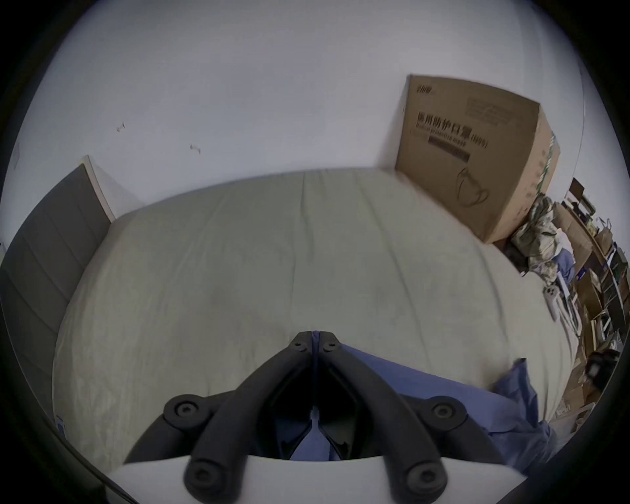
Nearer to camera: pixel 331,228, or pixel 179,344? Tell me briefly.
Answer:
Between pixel 331,228 and pixel 179,344, the one closer to the camera is pixel 179,344.
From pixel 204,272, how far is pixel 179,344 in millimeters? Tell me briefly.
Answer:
The actual distance between pixel 204,272 and pixel 179,344 is close to 159 millimeters.
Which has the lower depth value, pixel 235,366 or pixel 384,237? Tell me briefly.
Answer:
Depth-wise, of pixel 235,366 and pixel 384,237, the nearer is pixel 235,366.
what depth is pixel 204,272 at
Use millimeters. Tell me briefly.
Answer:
Pixel 204,272 appears at a camera distance of 350 millimeters.
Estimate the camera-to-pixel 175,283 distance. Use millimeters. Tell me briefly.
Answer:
The estimated depth of pixel 175,283 from the camera is 326 millimeters.
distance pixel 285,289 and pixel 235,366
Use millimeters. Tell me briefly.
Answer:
The 3D distance between pixel 285,289 and pixel 235,366 comes to 159 millimeters.
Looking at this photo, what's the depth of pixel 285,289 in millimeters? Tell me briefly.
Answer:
Seen from the camera, pixel 285,289 lies at a depth of 331 millimeters.
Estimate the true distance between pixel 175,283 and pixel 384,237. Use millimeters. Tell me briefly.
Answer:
The direct distance between pixel 175,283 and pixel 384,237 works out to 495 millimeters.
